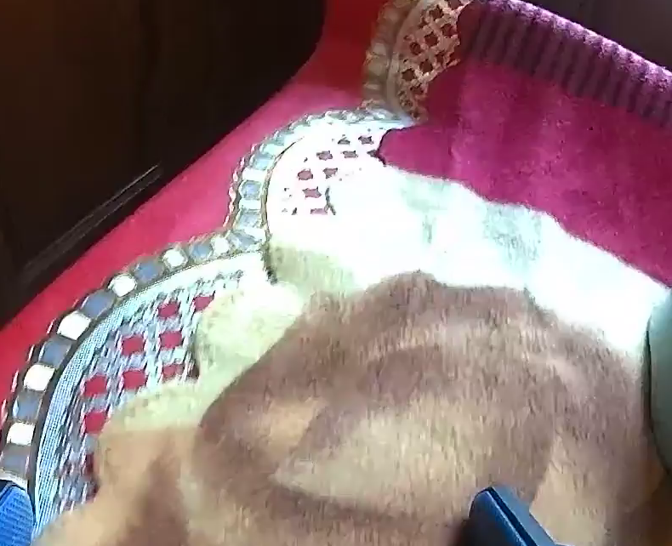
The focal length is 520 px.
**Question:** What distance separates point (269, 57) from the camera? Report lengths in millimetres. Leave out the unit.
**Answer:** 900

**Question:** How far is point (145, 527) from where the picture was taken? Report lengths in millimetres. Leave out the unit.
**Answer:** 100

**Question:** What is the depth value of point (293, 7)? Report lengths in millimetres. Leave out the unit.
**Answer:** 890

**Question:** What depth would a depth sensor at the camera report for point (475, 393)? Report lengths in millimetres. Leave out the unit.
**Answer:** 139

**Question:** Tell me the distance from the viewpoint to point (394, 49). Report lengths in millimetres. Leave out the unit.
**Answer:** 255

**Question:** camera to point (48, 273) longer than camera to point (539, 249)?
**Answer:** yes

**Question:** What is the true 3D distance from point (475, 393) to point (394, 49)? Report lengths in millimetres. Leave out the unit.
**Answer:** 187

